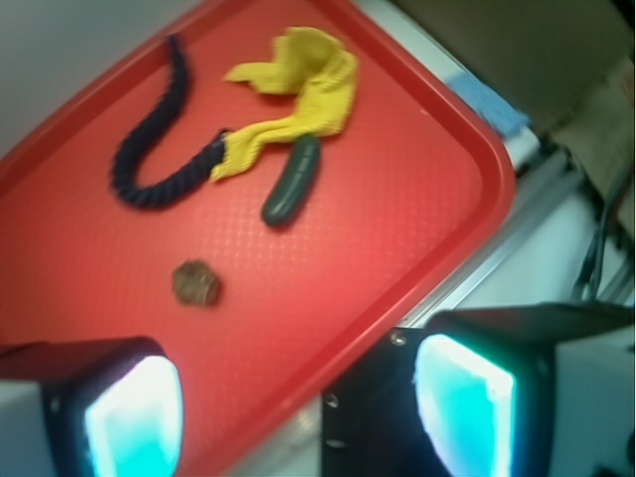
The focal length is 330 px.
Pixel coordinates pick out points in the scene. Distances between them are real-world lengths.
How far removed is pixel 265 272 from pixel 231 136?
10.4 cm

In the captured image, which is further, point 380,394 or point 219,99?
point 219,99

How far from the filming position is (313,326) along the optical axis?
0.773 ft

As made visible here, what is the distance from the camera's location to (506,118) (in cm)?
24.7

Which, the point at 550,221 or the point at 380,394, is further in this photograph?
the point at 550,221

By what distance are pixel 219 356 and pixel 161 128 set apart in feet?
0.614

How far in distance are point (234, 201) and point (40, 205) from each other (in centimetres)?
16.9

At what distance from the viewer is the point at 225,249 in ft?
0.814

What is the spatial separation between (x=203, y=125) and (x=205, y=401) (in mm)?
214

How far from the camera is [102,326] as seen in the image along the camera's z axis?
0.242 meters

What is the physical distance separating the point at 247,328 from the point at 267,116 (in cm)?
16.8

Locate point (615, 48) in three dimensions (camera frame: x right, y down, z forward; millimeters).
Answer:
(188, -117, 166)

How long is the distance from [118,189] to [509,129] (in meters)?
0.307

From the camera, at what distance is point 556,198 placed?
0.236 m

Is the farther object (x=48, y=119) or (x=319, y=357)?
(x=48, y=119)

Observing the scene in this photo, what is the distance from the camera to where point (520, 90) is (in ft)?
0.810

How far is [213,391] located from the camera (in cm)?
23.1

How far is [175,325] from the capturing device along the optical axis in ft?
0.787

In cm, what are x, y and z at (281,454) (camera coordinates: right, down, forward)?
(-1.4, 14.8, 22.3)

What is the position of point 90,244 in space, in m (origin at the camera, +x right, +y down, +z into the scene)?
(-0.168, 0.001, 0.254)

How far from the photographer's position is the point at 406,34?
0.931ft
